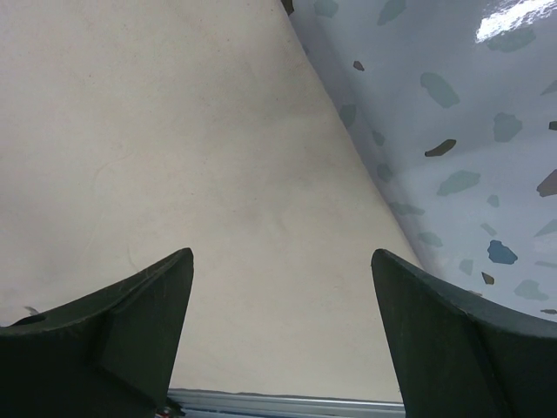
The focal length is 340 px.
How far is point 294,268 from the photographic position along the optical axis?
0.787 ft

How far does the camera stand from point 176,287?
0.124m

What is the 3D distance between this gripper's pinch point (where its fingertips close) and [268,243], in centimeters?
7.9

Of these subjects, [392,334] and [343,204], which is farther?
[343,204]

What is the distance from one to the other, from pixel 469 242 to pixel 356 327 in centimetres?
12.1

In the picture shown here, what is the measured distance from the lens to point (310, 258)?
0.747 feet

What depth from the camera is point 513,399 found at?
61 mm

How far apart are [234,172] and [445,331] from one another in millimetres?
140

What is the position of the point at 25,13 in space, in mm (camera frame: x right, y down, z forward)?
(-122, -95, 160)

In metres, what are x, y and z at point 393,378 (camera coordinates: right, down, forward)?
(0.101, 0.153, 0.317)

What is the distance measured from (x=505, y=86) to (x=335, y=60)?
0.221ft

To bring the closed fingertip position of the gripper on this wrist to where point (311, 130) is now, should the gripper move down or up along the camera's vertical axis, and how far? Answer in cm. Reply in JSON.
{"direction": "up", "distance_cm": 5.7}

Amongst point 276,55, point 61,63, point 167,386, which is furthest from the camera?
point 61,63

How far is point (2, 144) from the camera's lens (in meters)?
0.230

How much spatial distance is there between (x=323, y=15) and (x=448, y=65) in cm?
5.3

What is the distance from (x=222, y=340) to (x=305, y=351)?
0.090m

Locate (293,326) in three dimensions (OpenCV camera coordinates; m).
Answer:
(0.007, 0.098, 0.297)

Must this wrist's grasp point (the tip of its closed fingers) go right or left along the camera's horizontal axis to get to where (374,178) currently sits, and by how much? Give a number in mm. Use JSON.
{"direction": "right", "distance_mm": 47}

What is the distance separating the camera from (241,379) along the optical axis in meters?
0.418

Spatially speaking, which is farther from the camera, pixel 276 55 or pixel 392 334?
pixel 276 55

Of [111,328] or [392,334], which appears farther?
[392,334]

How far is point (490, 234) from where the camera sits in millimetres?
182

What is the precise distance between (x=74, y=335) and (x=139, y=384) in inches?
1.49

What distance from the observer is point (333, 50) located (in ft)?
0.458

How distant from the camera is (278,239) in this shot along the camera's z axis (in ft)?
0.729

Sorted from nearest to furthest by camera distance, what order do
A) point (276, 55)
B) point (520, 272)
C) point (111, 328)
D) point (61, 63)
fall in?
point (111, 328), point (276, 55), point (61, 63), point (520, 272)

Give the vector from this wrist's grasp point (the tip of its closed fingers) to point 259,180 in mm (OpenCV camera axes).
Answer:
(-13, -37, 43)
